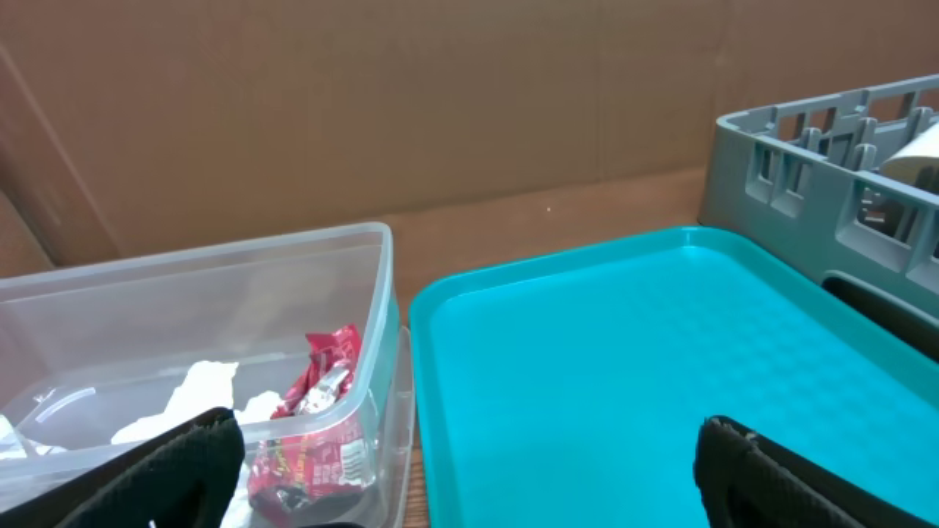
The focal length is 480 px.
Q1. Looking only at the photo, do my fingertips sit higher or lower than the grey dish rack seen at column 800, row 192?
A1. lower

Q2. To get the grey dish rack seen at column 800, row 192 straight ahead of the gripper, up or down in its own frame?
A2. down

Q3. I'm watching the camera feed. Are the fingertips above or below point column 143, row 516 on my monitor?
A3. above

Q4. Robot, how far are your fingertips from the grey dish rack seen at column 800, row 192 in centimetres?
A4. around 37.6 centimeters

